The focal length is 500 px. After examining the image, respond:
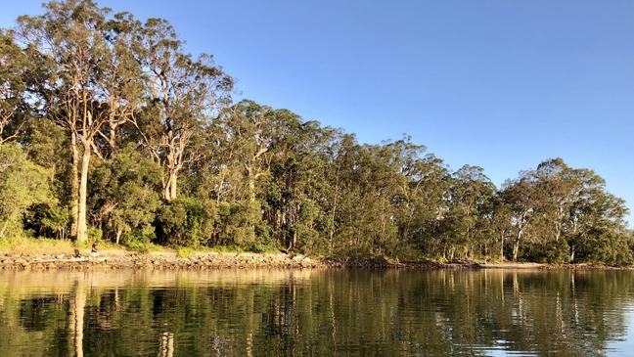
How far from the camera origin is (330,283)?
136ft

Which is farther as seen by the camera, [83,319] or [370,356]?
[83,319]

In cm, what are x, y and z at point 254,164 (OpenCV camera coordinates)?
(-991, -218, 7931)

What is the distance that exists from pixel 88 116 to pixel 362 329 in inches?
1916

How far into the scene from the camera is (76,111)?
56085mm

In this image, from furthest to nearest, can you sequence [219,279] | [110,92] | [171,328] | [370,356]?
[110,92] > [219,279] > [171,328] > [370,356]

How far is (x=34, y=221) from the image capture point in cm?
5166

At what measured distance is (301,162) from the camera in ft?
258

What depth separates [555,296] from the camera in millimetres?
34134

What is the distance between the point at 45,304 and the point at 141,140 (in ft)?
164

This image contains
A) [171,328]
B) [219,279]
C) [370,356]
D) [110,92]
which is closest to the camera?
[370,356]

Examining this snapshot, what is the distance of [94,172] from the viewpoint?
178 ft

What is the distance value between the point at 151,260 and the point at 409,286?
28.8 m

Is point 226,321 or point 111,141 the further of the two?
point 111,141

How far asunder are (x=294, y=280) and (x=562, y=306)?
2232 centimetres

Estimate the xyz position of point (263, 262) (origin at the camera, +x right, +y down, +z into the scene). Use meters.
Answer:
(-7.11, 11.21, 66.26)

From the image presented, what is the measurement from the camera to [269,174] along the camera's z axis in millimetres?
79561

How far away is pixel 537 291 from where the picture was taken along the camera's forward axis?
38.1m

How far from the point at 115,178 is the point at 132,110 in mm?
9732

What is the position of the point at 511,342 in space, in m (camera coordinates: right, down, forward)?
(6.68, 5.65, 17.12)

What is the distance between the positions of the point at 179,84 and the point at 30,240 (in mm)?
27455

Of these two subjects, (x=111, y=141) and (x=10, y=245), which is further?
(x=111, y=141)

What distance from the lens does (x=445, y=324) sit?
67.6 feet
